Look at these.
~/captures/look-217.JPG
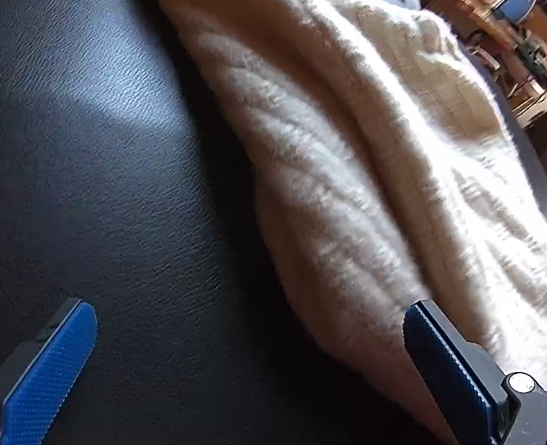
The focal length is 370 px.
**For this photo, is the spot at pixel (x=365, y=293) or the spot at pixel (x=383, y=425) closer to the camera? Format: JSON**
{"result": "spot at pixel (x=365, y=293)"}

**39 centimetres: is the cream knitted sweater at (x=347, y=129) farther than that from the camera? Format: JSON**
{"result": false}

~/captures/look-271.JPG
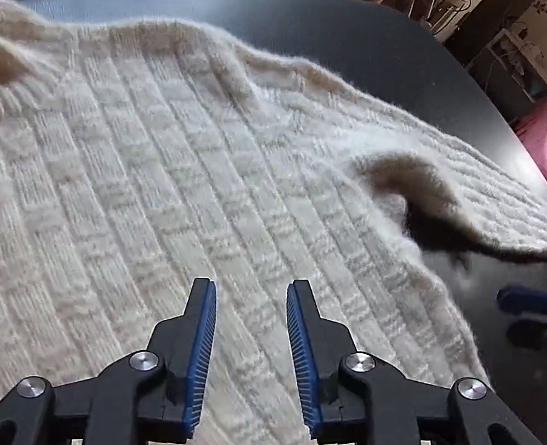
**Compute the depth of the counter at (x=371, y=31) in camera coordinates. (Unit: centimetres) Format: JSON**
{"result_cm": 41.0}

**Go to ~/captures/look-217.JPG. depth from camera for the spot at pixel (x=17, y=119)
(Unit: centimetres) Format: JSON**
{"result_cm": 14.9}

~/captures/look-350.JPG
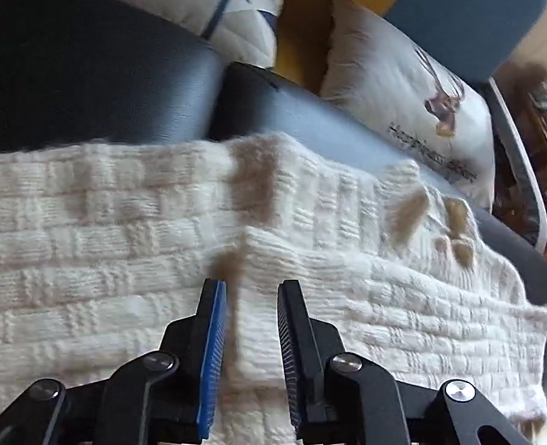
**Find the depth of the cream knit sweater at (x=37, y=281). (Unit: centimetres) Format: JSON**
{"result_cm": 12.8}

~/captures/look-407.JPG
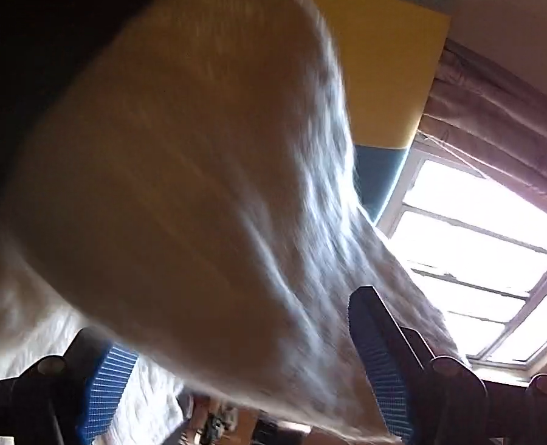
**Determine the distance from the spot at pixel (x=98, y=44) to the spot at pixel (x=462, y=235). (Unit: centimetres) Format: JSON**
{"result_cm": 155.4}

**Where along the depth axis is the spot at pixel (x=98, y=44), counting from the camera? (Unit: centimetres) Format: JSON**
{"result_cm": 13.4}

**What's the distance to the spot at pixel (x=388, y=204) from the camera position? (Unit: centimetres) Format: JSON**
{"result_cm": 139.9}

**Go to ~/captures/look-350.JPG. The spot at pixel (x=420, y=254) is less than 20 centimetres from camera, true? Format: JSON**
{"result": false}

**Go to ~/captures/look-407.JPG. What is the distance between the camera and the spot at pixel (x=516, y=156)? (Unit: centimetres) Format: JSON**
{"result_cm": 92.8}

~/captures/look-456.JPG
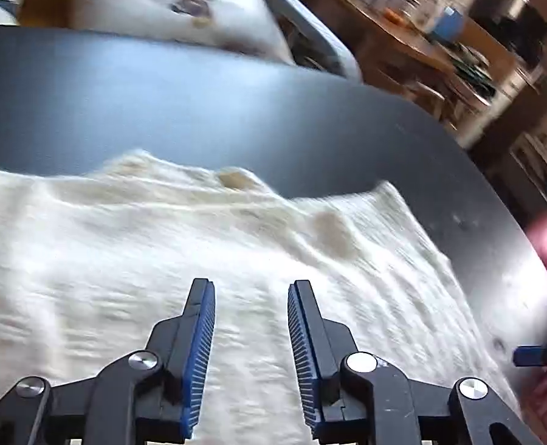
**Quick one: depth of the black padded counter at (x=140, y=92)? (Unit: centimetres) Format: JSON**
{"result_cm": 31.7}

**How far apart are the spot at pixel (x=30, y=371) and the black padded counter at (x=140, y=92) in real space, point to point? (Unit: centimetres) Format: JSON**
{"result_cm": 26.7}

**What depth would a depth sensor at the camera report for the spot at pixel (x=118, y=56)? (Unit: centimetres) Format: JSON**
{"result_cm": 33.5}

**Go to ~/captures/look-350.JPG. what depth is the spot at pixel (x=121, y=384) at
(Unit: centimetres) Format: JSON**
{"result_cm": 6.7}

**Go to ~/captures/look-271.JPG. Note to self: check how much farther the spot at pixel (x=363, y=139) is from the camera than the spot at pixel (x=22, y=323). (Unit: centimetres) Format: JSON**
{"result_cm": 15.0}

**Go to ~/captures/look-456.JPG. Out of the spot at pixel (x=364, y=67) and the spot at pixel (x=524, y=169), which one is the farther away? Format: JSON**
{"result": "spot at pixel (x=524, y=169)"}

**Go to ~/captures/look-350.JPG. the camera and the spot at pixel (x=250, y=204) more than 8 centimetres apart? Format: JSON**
{"result": true}

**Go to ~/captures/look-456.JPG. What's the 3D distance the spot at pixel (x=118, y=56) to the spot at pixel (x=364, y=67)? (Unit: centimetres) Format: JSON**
{"result_cm": 102.2}

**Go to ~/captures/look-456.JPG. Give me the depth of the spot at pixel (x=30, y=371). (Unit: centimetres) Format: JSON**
{"result_cm": 12.8}

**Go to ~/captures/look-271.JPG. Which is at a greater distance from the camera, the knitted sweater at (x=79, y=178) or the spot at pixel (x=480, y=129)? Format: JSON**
{"result": "spot at pixel (x=480, y=129)"}

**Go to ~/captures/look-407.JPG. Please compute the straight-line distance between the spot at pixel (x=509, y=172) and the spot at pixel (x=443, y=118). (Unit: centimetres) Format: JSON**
{"result_cm": 27.0}

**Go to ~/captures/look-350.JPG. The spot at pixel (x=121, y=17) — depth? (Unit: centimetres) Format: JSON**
{"result_cm": 23.5}

